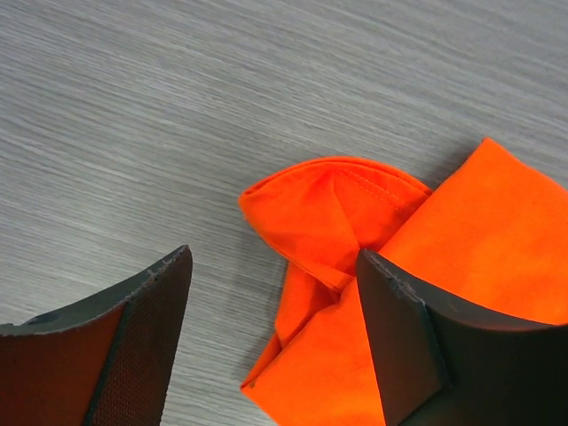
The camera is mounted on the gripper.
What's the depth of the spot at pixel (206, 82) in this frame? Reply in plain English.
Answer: Looks like 21.9 centimeters.
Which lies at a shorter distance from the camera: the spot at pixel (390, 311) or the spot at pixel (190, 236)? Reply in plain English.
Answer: The spot at pixel (390, 311) is nearer.
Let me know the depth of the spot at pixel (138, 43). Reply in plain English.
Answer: Maybe 21.5 centimeters.
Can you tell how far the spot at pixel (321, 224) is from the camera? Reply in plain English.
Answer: 20.6 centimeters or so.
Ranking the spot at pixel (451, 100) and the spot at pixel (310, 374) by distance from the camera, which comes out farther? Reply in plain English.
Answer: The spot at pixel (451, 100) is further away.
